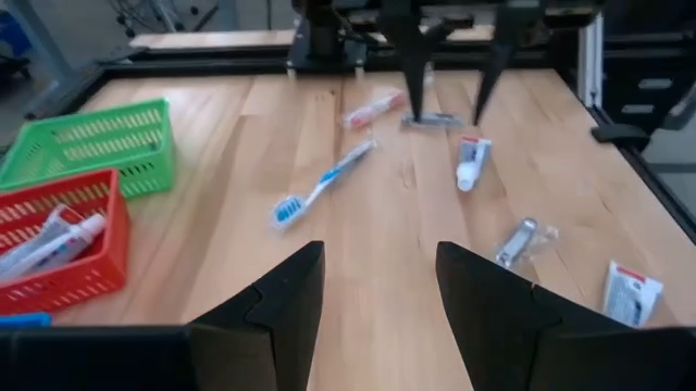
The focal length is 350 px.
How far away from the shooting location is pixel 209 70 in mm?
570

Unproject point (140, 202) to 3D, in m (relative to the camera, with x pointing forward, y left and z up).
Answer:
(0.378, 0.227, -0.004)

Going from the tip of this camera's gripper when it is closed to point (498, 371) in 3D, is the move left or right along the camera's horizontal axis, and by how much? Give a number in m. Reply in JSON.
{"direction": "right", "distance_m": 0.020}

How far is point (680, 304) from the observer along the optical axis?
0.910 ft

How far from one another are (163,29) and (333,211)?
10.933 ft

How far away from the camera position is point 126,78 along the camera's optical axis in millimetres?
578

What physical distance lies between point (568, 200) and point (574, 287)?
0.10m

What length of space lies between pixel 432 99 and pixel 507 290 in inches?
18.28

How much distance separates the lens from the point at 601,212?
346 millimetres

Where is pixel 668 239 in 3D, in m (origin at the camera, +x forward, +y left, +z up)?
(0.321, -0.292, -0.038)

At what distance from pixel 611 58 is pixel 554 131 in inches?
8.13

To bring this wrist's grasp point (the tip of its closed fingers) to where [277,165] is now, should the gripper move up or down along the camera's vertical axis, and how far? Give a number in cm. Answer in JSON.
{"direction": "up", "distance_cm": 5.8}

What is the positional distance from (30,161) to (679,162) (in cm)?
216.6

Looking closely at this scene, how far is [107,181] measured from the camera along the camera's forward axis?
0.34 metres

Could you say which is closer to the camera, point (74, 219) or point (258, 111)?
point (74, 219)

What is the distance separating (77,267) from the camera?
26.4 cm

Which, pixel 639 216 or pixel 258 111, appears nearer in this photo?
pixel 639 216

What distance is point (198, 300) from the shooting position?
295mm

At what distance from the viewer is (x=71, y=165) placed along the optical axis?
1.376ft

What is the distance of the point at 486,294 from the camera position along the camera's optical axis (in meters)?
0.07

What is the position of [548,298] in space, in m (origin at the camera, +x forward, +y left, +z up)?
(0.068, -0.038, -0.019)

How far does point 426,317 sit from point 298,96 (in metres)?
0.37

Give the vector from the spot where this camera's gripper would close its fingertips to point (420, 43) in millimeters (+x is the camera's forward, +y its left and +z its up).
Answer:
(146, -41, 132)

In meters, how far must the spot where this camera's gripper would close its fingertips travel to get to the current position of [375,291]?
0.20

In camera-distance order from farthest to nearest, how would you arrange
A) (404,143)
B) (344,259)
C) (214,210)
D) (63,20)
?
1. (63,20)
2. (404,143)
3. (214,210)
4. (344,259)

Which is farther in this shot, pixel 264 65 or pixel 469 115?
pixel 264 65

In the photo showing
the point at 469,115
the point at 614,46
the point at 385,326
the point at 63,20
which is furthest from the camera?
the point at 63,20
